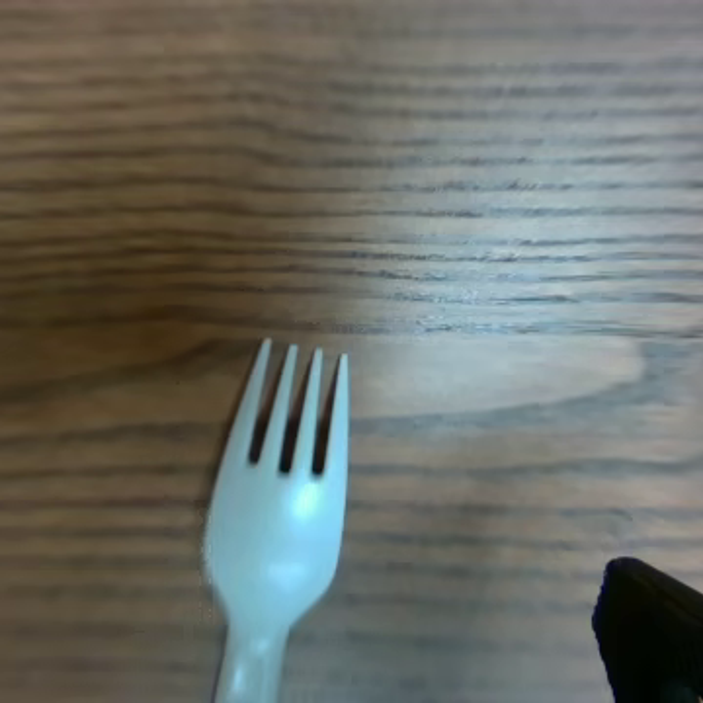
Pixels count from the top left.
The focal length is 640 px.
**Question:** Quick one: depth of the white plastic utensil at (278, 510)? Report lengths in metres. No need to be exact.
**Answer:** Looking through the camera, the white plastic utensil at (278, 510) is about 0.12 m away.

